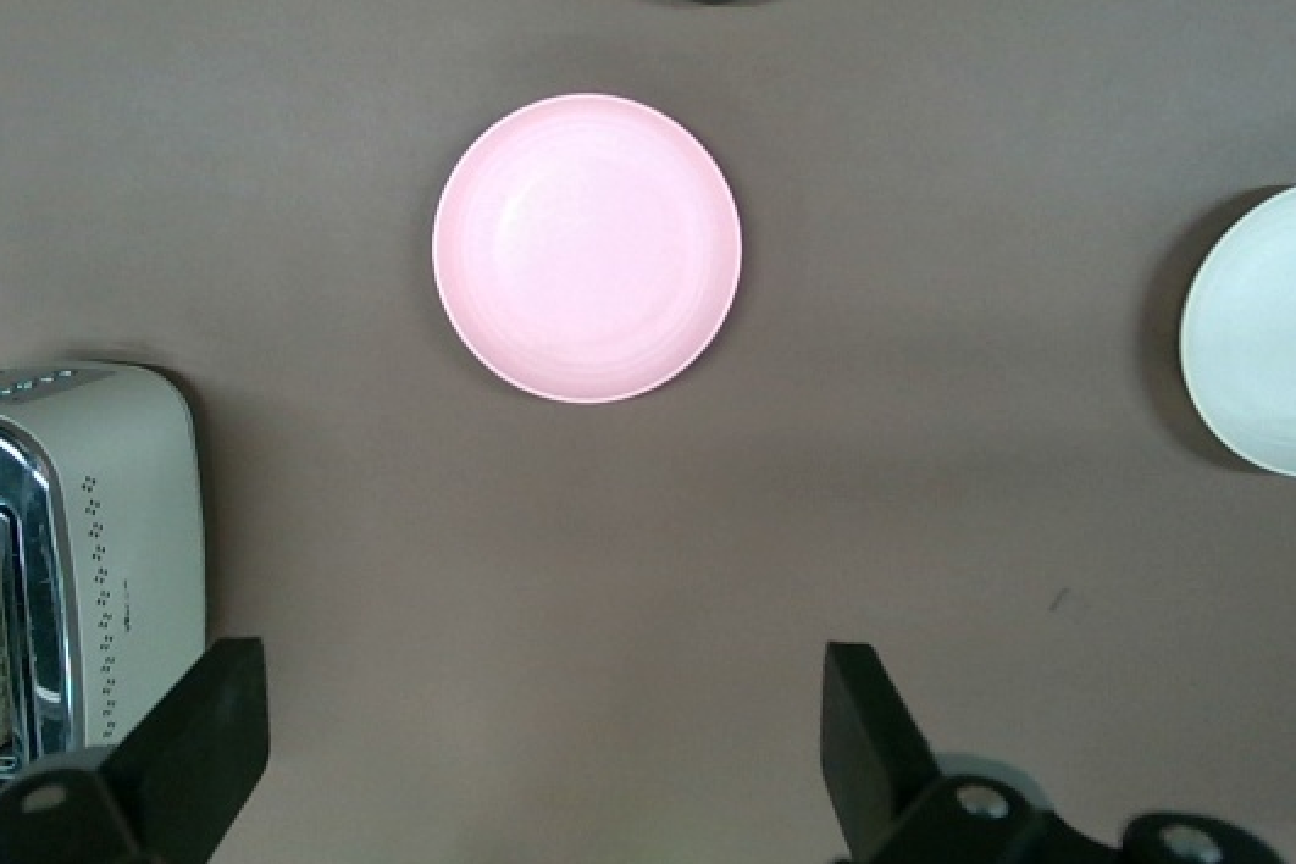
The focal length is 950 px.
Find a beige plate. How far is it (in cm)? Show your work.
Pixel: (1285, 330)
Opposite edges: (1277, 194), (1277, 472)
Apparent size = 472 - 194 = 278 px
Real size ≈ 18.1 cm
Depth = focal length × real size / apparent size = 950 × 18.1 / 278 = 61.9 cm
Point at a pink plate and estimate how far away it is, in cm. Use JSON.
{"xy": [589, 247], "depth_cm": 63.8}
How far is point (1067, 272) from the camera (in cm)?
63.8
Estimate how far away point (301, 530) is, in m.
0.674
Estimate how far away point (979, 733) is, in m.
0.683
